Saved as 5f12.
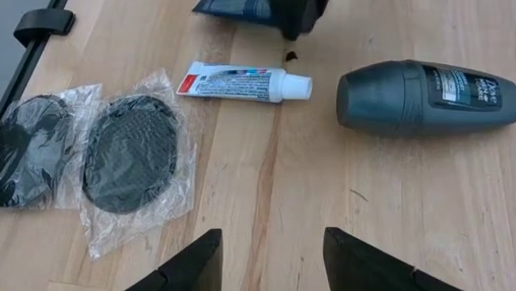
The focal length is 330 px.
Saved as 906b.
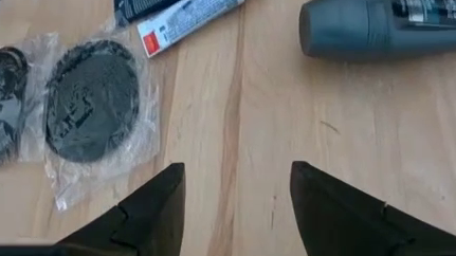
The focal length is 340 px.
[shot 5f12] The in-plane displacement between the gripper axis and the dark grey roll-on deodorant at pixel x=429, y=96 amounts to 96 mm to the right and 38 mm up.
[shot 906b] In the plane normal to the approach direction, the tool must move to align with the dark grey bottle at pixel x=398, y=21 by 95 mm to the right and 39 mm up.
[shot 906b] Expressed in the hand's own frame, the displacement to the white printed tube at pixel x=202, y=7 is 13 mm to the left, 43 mm up and 160 mm forward.
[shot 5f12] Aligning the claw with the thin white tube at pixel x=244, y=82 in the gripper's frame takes 10 mm to the left and 41 mm up.
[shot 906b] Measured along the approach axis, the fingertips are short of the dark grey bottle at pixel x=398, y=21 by 98 mm.
